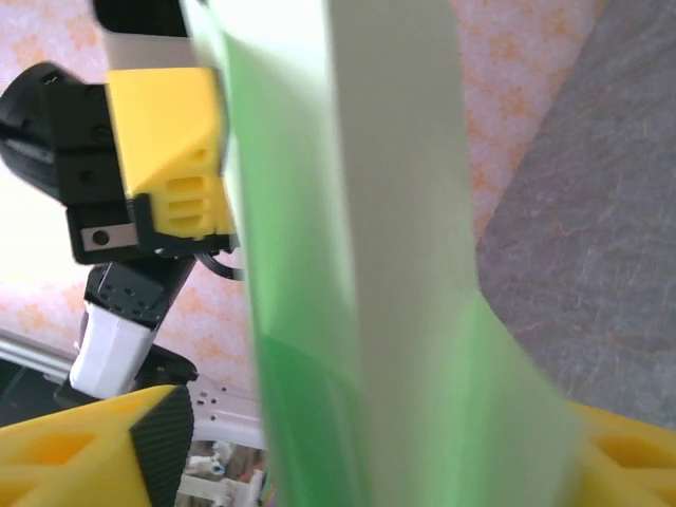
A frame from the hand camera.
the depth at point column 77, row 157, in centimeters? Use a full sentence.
From the lens, point column 77, row 157 is about 15.4 cm away.

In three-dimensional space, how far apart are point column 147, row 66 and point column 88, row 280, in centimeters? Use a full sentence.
As the crow flies, point column 147, row 66 to point column 88, row 280 is 17.8 cm.

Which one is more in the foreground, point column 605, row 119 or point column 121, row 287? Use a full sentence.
In the comparison between point column 605, row 119 and point column 121, row 287, the closer to the camera is point column 121, row 287.

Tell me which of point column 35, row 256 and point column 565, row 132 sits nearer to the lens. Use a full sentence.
The nearer to the camera, of point column 35, row 256 and point column 565, row 132, is point column 565, row 132.

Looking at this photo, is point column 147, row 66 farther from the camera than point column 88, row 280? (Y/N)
N.

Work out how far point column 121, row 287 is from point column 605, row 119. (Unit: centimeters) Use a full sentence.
The direct distance between point column 121, row 287 and point column 605, row 119 works out to 56.8 cm.

